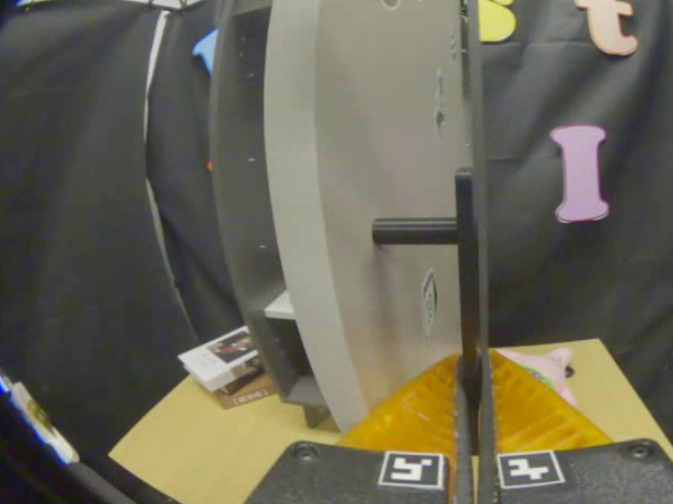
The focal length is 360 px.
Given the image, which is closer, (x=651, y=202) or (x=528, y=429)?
(x=528, y=429)

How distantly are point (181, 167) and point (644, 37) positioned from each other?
4.326ft

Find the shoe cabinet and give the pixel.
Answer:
(244, 180)

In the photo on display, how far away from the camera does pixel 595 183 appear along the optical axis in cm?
63.2

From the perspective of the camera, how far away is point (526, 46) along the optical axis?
0.60m

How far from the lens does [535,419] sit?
3.06 inches

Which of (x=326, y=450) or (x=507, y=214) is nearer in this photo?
(x=326, y=450)

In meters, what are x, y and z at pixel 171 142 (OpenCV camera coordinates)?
(-0.537, -0.348, 0.973)

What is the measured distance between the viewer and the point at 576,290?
28.46 inches

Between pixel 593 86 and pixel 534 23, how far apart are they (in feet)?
0.76

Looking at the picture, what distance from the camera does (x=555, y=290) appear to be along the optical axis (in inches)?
29.17

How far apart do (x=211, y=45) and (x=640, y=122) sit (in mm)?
1211

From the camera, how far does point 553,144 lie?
64.8 centimetres

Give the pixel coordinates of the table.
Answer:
(217, 454)

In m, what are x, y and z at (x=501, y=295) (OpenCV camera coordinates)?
(0.389, 0.127, 0.790)

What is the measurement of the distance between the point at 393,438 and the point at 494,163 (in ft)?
2.49

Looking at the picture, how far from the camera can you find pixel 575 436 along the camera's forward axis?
6.4 centimetres

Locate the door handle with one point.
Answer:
(466, 279)

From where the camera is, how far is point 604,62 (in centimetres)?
54.3
